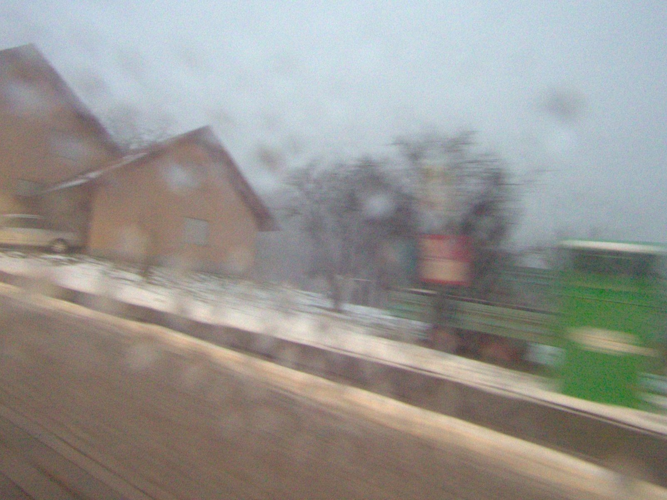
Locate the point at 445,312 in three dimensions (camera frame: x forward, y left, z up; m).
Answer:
(6.14, -1.67, -0.91)

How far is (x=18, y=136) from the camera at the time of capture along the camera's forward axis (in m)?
20.1

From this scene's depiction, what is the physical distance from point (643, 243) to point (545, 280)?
4.03m

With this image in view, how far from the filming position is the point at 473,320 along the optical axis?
24.4 ft

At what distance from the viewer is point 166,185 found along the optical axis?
63.8 ft

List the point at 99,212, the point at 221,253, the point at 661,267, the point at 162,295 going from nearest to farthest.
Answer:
the point at 661,267 → the point at 162,295 → the point at 99,212 → the point at 221,253

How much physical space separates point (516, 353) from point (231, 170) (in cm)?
1748

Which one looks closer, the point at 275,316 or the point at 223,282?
the point at 275,316

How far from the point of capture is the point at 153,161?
19.0m

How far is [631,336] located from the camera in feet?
16.3

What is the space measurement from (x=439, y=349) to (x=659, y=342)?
11.5 feet

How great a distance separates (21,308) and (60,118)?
59.8 ft

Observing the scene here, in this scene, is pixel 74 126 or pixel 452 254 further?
pixel 74 126

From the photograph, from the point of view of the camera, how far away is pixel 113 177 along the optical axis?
17.0 metres

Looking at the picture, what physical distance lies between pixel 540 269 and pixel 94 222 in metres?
16.6

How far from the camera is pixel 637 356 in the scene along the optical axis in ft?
16.1

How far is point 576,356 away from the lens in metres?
5.21

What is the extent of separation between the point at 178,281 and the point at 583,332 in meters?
14.3

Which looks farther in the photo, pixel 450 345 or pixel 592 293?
pixel 450 345

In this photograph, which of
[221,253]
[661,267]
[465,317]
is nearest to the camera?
[661,267]

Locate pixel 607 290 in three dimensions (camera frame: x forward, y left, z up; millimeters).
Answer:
(5282, -3533, -507)

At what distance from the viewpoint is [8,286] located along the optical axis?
8783 mm

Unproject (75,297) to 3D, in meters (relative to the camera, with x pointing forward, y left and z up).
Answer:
(8.40, 5.28, -0.95)
